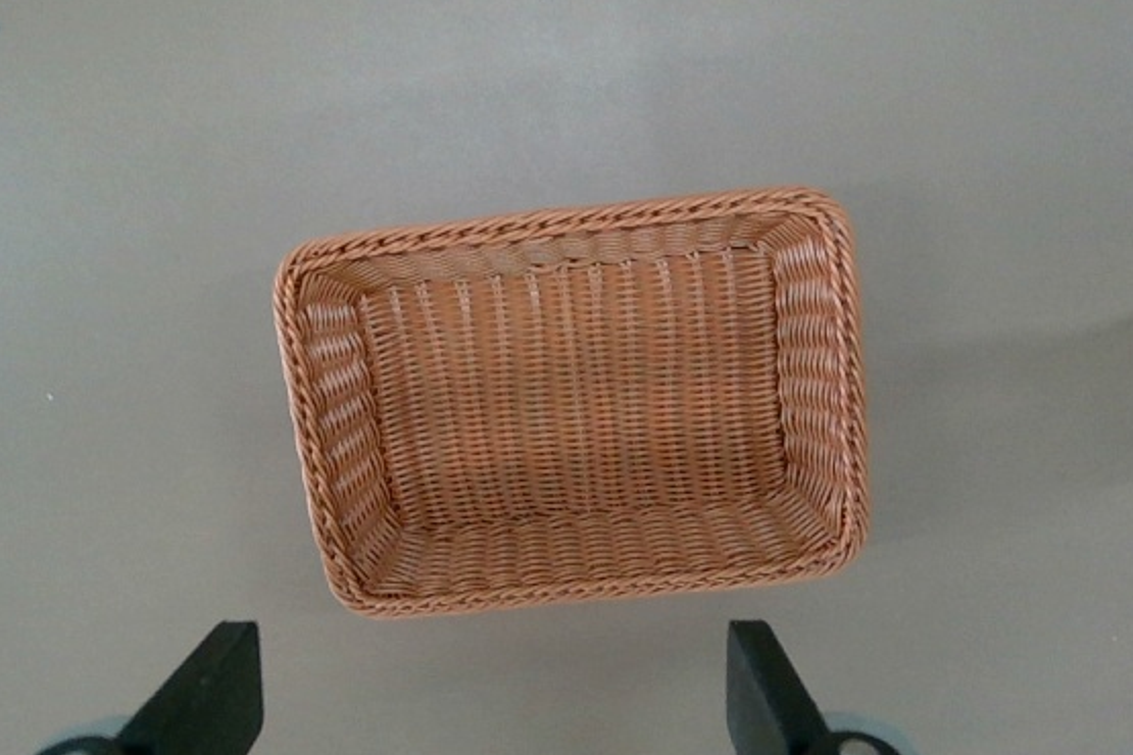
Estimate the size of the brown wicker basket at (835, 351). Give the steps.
Real size ≈ 33.6 cm
Opposite edges: (297, 433), (859, 377)
Apparent size = sqrt((859 - 297)^2 + (433 - 377)^2) = 565 px
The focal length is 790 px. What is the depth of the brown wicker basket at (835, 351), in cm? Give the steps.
Depth = focal length * real size / apparent size = 790 * 33.6 / 565 = 47.0 cm
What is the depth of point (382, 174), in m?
0.514
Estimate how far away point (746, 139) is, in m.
0.506
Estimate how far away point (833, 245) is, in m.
0.454
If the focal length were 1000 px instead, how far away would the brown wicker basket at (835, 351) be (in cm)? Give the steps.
Depth = focal length * real size / apparent size = 1000 * 33.6 / 565 = 59.5 cm
